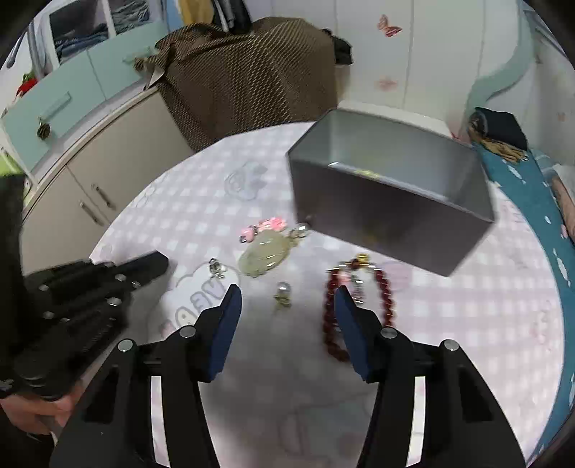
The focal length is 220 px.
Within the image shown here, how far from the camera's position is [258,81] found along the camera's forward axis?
48.0 centimetres

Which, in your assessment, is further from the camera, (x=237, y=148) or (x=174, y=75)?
(x=174, y=75)

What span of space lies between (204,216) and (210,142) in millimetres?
704

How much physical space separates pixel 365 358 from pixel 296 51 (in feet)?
2.377

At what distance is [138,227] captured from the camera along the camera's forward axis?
0.706 ft

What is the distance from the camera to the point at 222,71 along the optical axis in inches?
19.45

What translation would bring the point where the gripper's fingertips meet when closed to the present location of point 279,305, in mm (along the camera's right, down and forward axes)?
(-6, 13, 20)

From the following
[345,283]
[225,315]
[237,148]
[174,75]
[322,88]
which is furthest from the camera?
[322,88]

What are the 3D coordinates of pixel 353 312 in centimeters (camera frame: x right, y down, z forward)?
(2.8, 3.4, 8.9)

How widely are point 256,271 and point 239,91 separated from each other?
58.3 centimetres

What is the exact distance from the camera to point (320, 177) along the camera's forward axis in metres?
0.134

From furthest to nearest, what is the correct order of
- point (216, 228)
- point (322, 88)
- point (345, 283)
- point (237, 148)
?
point (322, 88), point (237, 148), point (216, 228), point (345, 283)

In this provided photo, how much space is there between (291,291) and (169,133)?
0.842 m

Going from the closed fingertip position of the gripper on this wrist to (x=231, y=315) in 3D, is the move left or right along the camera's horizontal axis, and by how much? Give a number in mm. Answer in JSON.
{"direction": "left", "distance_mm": 27}

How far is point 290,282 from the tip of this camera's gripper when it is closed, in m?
0.030

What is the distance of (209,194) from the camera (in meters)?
0.229

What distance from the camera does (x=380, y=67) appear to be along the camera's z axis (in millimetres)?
853

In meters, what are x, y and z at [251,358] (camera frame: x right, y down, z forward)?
(-0.023, 0.081, 0.128)

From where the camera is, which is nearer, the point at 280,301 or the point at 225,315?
the point at 225,315

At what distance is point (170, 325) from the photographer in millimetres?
146

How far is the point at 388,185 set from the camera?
11.2cm

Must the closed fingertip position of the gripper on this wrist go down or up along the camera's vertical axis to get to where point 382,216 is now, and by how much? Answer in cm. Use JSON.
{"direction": "up", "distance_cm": 4.8}

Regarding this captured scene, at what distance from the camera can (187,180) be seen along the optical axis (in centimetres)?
25.2

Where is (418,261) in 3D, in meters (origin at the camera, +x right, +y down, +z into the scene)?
(0.099, 0.020, 0.144)

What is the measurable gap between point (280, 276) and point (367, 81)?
126.7 centimetres

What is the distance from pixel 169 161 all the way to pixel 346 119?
80.1cm

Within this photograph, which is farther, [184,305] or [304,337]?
[184,305]
